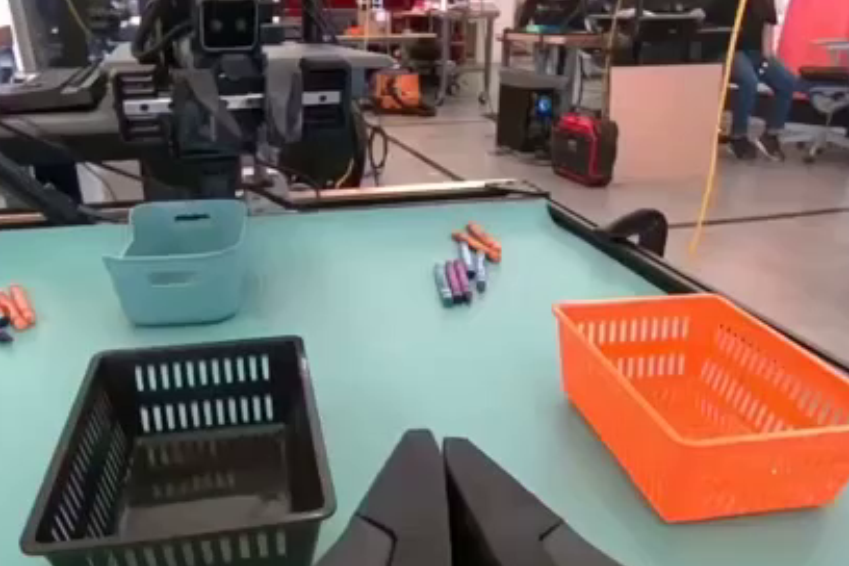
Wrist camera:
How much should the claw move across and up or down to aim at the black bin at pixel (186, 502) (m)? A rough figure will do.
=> Jog 0.10 m to the left and 0.13 m down.
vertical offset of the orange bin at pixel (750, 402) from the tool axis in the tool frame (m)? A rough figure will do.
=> The TCP, moving up or down in the gripper's own frame to center on the orange bin at pixel (750, 402), needs to go 0.11 m down.
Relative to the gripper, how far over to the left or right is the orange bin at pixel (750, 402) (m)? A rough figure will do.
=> Maybe 0.20 m to the right.
